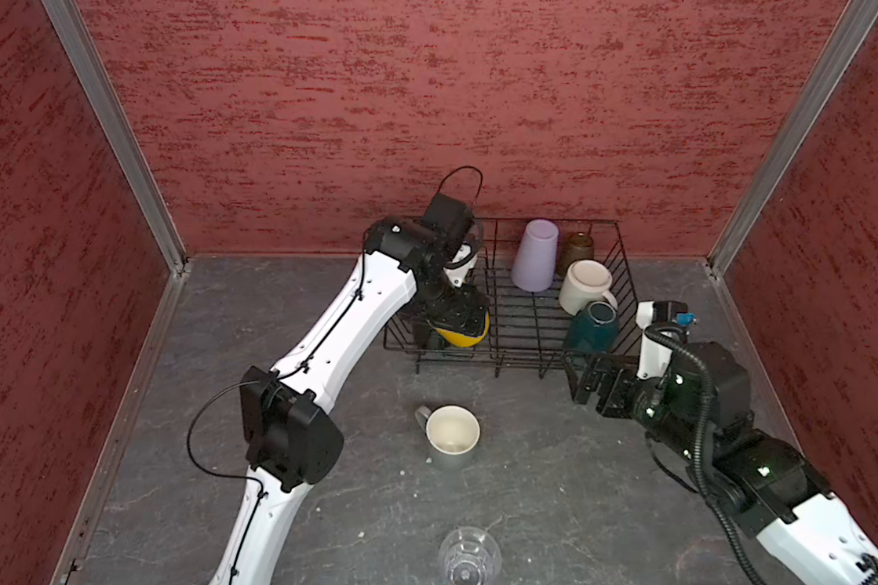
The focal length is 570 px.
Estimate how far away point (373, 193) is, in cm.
113.6
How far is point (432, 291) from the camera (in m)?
0.731
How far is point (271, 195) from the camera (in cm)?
115.1
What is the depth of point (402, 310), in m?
0.815
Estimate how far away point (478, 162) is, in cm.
108.1
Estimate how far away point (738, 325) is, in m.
1.206
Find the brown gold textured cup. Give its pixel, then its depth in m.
(580, 245), 1.129 m
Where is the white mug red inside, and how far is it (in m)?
(587, 281), 1.066 m
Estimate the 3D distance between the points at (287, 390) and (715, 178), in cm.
95.8
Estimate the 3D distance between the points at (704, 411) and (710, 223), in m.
0.817
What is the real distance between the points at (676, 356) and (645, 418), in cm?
10.0
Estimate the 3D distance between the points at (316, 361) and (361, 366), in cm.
49.0
